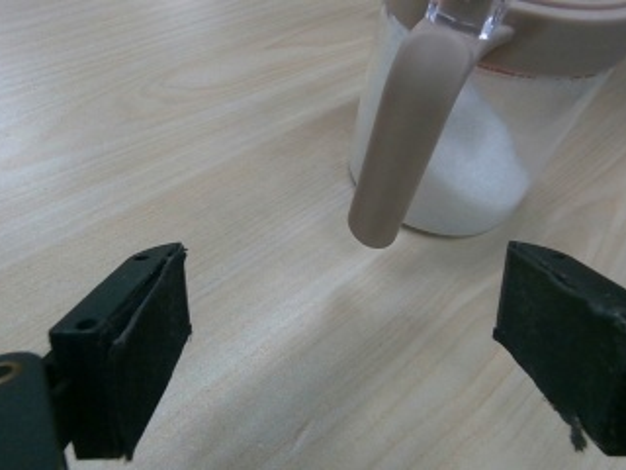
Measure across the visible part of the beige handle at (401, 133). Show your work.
Physical size ~ 6.4 cm
Edges: (350, 226), (458, 33)
Size in the image = sqrt((458 - 350)**2 + (226 - 33)**2) = 221 px
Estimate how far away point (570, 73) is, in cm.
11.7
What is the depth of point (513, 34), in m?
0.109
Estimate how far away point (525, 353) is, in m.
0.089
